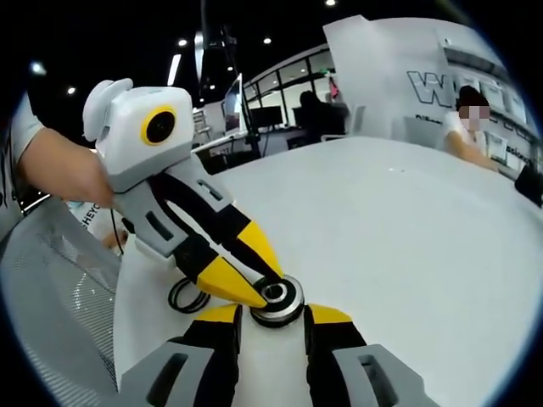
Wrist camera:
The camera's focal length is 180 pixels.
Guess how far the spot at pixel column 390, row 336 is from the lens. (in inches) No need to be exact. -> about 3 inches
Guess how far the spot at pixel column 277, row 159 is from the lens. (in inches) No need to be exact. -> about 23 inches
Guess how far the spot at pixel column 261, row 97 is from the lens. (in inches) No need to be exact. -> about 154 inches
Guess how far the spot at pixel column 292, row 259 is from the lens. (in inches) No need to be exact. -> about 7 inches
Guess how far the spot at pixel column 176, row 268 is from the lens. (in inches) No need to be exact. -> about 7 inches
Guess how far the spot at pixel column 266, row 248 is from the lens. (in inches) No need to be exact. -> about 5 inches
